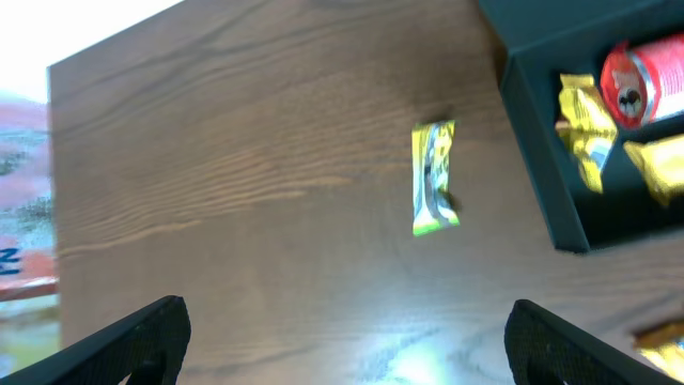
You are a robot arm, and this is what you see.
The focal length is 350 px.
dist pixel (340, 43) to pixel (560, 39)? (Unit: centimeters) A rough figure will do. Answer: The distance is about 25 cm.
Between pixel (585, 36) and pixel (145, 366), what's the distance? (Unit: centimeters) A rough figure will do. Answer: They're about 38 cm apart.
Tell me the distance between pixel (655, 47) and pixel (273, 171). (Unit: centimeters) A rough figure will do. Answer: roughly 40 cm
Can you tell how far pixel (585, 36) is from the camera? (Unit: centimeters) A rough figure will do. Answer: 30 cm from the camera.
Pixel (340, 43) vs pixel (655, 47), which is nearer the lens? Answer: Pixel (655, 47) is closer.
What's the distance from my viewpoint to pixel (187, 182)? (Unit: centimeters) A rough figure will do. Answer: The camera is 49 cm from pixel (187, 182).
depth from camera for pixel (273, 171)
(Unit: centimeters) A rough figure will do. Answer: Approximately 45 cm.
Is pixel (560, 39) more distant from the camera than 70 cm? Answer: no
